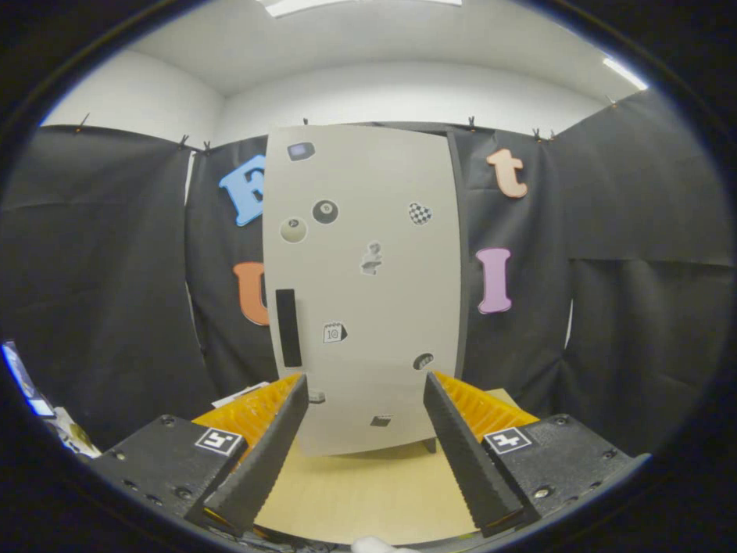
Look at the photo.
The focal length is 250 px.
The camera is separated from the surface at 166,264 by 78.7 centimetres.
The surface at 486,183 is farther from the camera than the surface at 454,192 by 47.5 centimetres.
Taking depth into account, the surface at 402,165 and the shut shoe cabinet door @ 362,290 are 22.4 centimetres apart.
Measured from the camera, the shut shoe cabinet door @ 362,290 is 34.2 centimetres away.
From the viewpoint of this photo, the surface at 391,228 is 34.8 centimetres away.
